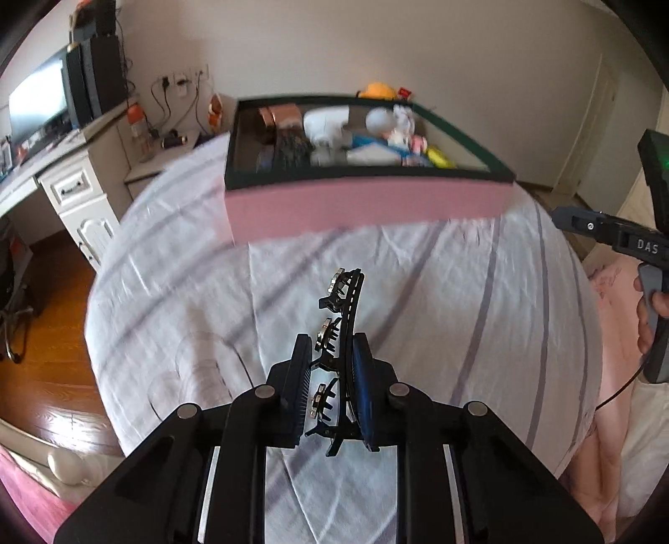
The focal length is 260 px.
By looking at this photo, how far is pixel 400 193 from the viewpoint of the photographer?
19.0 centimetres

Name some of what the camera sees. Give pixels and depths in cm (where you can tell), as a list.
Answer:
- white desk [63,180]
- black toothed hair clip [341,318]
- white striped bed sheet [439,285]: 17.7 cm

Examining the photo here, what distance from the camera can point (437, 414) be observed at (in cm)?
6.7

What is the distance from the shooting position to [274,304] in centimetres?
15.5

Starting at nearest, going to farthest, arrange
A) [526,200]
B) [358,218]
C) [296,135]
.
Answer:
[358,218] → [296,135] → [526,200]

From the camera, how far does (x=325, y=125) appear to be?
9.97 inches

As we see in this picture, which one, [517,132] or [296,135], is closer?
[296,135]

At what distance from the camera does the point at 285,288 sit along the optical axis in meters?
0.163

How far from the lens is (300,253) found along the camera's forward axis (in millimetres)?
183

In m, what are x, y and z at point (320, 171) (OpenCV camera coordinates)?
(-0.005, -0.069, 0.162)

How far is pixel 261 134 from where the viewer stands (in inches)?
11.28

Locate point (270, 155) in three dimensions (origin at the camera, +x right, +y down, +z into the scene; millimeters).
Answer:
(-59, -122, 240)

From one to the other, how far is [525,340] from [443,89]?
5.330ft

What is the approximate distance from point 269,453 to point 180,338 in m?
0.082

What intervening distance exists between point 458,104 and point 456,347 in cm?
174.8

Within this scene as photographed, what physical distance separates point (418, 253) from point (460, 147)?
0.650 feet

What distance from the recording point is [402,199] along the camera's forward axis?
196 mm

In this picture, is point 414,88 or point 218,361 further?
point 414,88
